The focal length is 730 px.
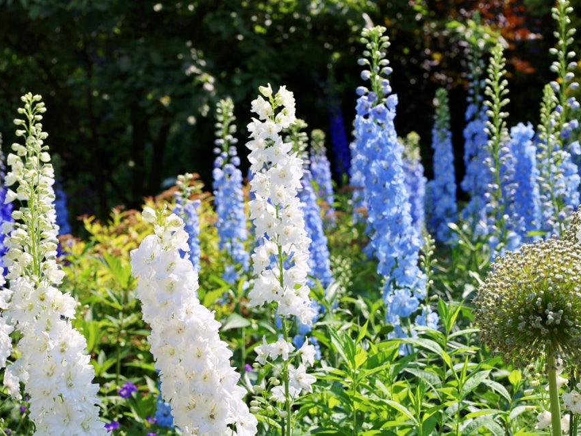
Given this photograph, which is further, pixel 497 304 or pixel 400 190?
pixel 400 190

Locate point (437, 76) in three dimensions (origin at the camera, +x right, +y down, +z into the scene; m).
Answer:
(1.89, -1.81, 9.46)

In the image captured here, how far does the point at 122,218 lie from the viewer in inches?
340

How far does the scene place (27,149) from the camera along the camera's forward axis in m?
2.68

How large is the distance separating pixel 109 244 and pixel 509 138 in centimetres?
281

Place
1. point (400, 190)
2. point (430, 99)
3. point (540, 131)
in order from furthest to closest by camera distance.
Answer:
point (430, 99), point (540, 131), point (400, 190)

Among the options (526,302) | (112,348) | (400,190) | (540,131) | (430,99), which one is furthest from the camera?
(430,99)

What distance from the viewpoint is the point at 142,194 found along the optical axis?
8.79 m

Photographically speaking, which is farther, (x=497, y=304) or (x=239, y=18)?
(x=239, y=18)

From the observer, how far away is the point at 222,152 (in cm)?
477

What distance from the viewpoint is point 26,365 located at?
7.49ft

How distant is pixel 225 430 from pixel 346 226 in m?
4.49

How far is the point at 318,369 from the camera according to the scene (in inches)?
115

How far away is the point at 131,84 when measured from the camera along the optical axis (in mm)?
7544

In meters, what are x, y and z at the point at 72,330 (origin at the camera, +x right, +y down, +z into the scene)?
(-0.64, 0.33, 2.16)

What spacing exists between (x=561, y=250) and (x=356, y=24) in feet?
21.2

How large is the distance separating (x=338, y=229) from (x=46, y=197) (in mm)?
3976

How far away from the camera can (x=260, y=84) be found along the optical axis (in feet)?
23.9

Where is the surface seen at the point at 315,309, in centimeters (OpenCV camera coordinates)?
(12, 43, 348)

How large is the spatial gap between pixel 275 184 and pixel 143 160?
689 cm

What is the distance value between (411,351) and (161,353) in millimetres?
1724

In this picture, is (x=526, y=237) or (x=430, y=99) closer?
(x=526, y=237)

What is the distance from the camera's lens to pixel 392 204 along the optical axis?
12.1 ft
